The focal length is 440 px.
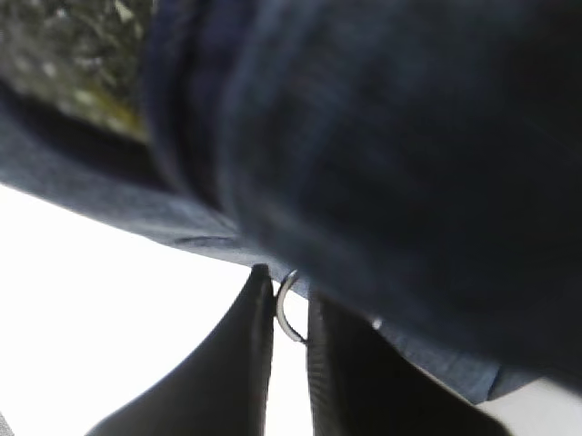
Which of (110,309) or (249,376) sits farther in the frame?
(110,309)

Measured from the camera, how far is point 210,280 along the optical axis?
207 mm

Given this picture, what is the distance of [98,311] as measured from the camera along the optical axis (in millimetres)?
220

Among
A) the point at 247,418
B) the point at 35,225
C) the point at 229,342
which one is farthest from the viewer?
the point at 35,225

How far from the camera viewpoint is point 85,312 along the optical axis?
222 millimetres

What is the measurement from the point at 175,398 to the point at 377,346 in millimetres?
35

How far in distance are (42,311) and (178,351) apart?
8.2 cm

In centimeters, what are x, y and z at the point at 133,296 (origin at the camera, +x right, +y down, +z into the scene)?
(-7.7, 4.6, 21.7)

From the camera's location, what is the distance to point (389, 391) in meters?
0.066

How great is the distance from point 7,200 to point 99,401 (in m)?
0.129

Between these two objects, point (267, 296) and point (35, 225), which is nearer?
point (267, 296)

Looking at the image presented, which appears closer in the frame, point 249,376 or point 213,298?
point 249,376

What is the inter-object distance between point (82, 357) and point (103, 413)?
0.093ft

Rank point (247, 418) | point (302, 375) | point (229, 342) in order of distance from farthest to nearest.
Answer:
point (302, 375)
point (229, 342)
point (247, 418)

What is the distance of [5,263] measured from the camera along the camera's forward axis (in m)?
0.245

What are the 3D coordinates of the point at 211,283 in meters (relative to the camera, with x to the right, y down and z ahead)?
(-0.038, 0.038, 0.206)

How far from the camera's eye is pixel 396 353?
0.078 m

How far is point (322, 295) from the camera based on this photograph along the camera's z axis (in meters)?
0.101

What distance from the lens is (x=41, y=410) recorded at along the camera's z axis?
8.45 inches

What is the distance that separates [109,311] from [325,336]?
0.541 ft

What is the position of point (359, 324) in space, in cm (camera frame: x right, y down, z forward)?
(1.3, 2.4, 8.7)

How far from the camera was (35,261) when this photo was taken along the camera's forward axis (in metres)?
0.240

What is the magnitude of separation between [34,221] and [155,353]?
0.354 ft
